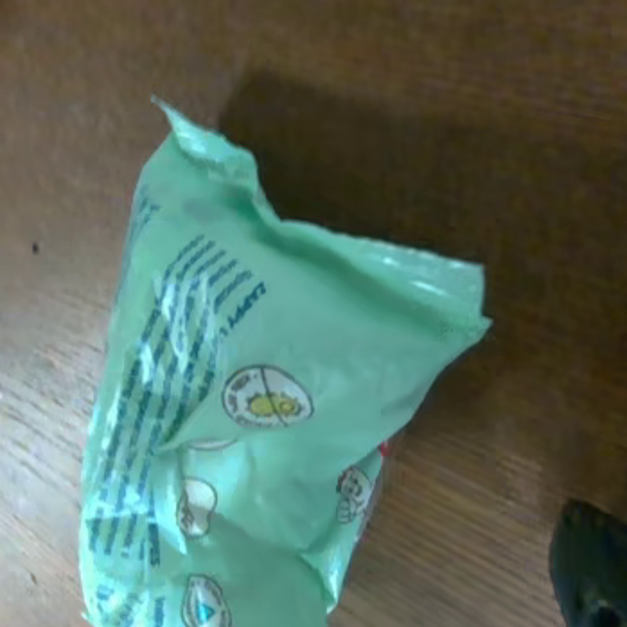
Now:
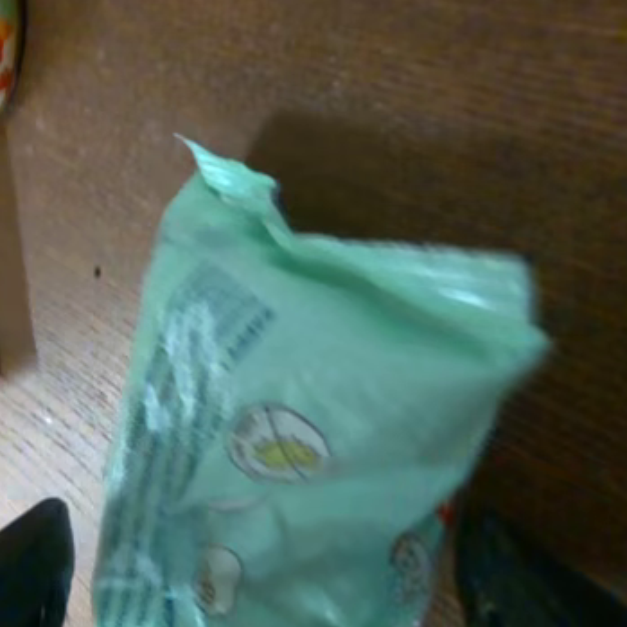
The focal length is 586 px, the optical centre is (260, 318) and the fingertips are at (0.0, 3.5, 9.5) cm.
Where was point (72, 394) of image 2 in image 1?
[20, 367]
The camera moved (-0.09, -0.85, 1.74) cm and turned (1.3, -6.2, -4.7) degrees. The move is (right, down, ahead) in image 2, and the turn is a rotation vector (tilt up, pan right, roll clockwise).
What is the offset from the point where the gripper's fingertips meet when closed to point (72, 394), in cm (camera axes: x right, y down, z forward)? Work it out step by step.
Same point in image 1: (20, 367)
Lens distortion: small
Without the rotation = (20, 367) rotated by (-1.3, 6.2, 4.7) degrees = (87, 362)
Shift in y = 362 - 394 = -32 px
Pixels from centre = 362 - 318 = 44 px
Depth = (focal length * move down - pixels from centre * move ahead) / shift = (586 * (-0.85) - 44 * 1.74) / (-32) = (-498.1 - 76.56) / (-32) = -574.66 / (-32) = 18.0 cm
Right of the camera = (x - centre x) * depth / focal length = (72 - 260) * 18.0 / 586 = -5.8 cm
Down from the camera = (y - centre y) * depth / focal length = (394 - 318) * 18.0 / 586 = 2.3 cm
Offset = (right, down, depth) - fingertips = (-5.8, 2.3, 18.0) - (0.0, 3.5, 9.5) = (-5.8, -1.2, 8.5) cm
Between the fingers? no
